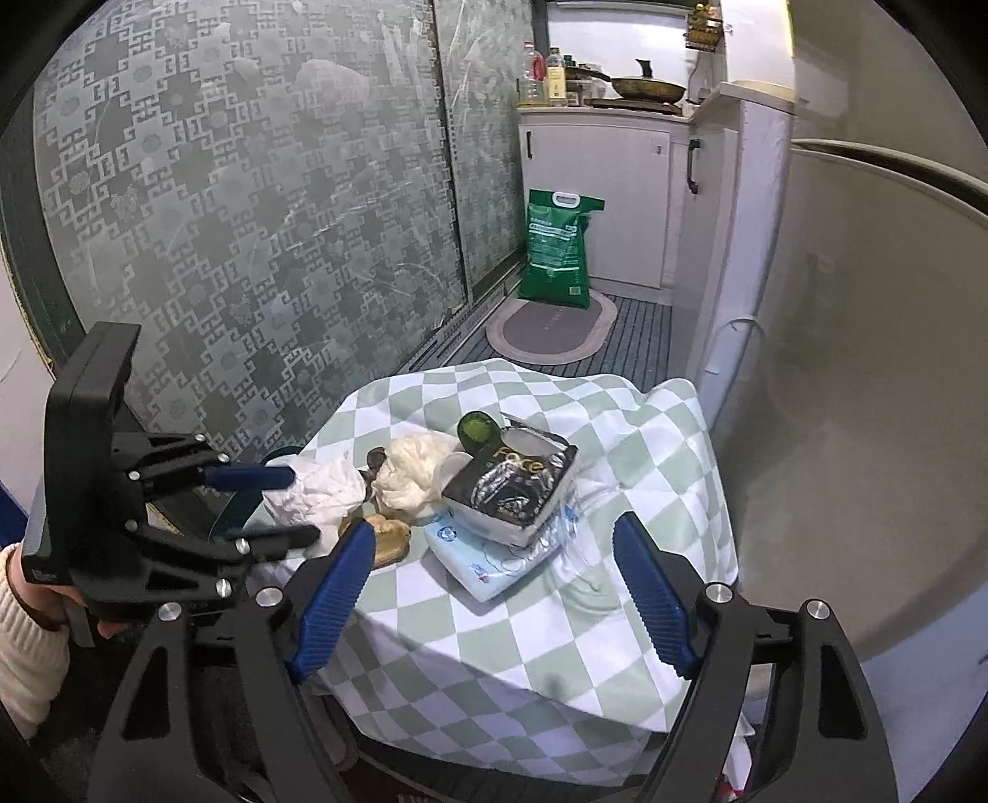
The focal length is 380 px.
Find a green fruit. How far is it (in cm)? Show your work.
Location: (475, 425)
Edge pixels: (460, 440), (495, 421)
Span in the image = sqrt((495 - 460)^2 + (440 - 421)^2) = 40 px
True span: about 2.7 cm
Distance from the camera = focal length * true span / span in the image = 380 * 2.7 / 40 = 25.6 cm
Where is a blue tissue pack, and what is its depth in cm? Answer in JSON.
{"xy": [482, 556], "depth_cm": 19.2}
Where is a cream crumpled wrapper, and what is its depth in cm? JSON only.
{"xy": [410, 472], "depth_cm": 24.0}
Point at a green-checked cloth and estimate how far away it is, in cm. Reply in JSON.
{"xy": [468, 624], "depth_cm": 17.2}
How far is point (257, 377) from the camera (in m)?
0.525
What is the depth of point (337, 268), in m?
0.624
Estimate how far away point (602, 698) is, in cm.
13.3
